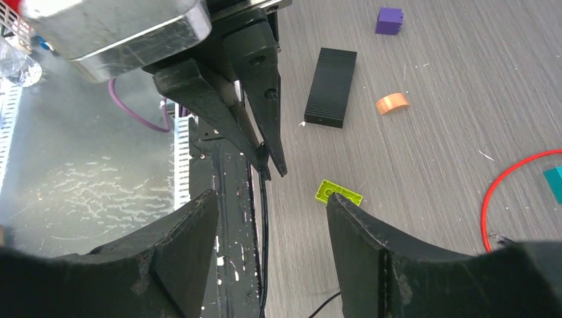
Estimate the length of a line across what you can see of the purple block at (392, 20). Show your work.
Physical size ≈ 4.3 cm
Opposite edges: (377, 19), (401, 22)
Size in the image = √((401 - 377)² + (22 - 19)²) = 24 px
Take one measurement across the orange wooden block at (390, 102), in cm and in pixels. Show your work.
Physical size ≈ 4.9 cm
Opposite edges: (376, 107), (405, 98)
Size in the image = √((405 - 376)² + (107 - 98)²) = 30 px
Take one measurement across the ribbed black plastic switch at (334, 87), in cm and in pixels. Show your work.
Physical size ≈ 6.5 cm
Opposite edges: (312, 83), (349, 90)
Size in the image = √((349 - 312)² + (90 - 83)²) = 38 px
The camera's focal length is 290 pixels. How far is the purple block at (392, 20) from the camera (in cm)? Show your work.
Depth = focal length × physical size / size in the image = 290 × 4.3 / 24 = 52.0 cm
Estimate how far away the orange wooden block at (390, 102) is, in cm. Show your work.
Depth = focal length × physical size / size in the image = 290 × 4.9 / 30 = 47.4 cm
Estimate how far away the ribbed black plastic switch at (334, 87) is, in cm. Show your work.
Depth = focal length × physical size / size in the image = 290 × 6.5 / 38 = 49.6 cm
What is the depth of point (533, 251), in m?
0.03
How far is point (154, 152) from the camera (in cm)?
51.2
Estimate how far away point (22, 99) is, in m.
0.59
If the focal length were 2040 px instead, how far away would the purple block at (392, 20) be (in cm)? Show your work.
Depth = focal length × physical size / size in the image = 2040 × 4.3 / 24 = 365.5 cm
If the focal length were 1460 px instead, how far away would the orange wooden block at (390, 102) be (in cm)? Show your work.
Depth = focal length × physical size / size in the image = 1460 × 4.9 / 30 = 238.5 cm
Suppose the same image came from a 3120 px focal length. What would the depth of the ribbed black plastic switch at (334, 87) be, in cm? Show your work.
Depth = focal length × physical size / size in the image = 3120 × 6.5 / 38 = 533.7 cm
